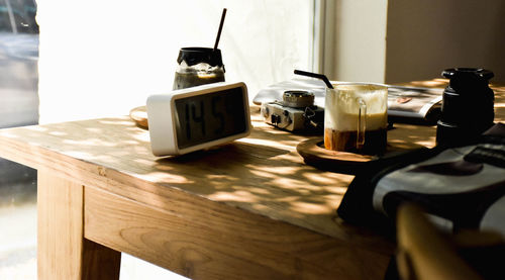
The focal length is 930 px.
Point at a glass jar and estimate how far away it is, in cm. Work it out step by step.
Location: (198, 67)
Endpoints: (175, 75), (221, 60)
Apparent span = sqrt((221 - 175)**2 + (75 - 60)**2) = 48 px
Actual span ~ 7.4 cm
Distance = focal length * actual span / apparent span = 930 * 7.4 / 48 = 143.4 cm
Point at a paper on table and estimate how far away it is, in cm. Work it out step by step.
Location: (396, 98)
Endpoints: (261, 90), (438, 104)
Apparent span = sqrt((438 - 261)**2 + (104 - 90)**2) = 178 px
Actual span ~ 30.0 cm
Distance = focal length * actual span / apparent span = 930 * 30.0 / 178 = 156.7 cm
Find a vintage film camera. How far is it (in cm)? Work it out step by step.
Location: (294, 112)
Endpoints: (262, 109), (323, 115)
Apparent span = sqrt((323 - 262)**2 + (115 - 109)**2) = 61 px
Actual span ~ 9.5 cm
Distance = focal length * actual span / apparent span = 930 * 9.5 / 61 = 144.8 cm
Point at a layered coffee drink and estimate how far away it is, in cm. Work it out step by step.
Location: (357, 118)
Endpoints: (356, 84), (357, 152)
Apparent span = sqrt((357 - 356)**2 + (152 - 84)**2) = 68 px
Actual span ~ 9.0 cm
Distance = focal length * actual span / apparent span = 930 * 9.0 / 68 = 123.1 cm
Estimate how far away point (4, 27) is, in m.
1.850
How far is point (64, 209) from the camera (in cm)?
132.4
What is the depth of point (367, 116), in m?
1.229
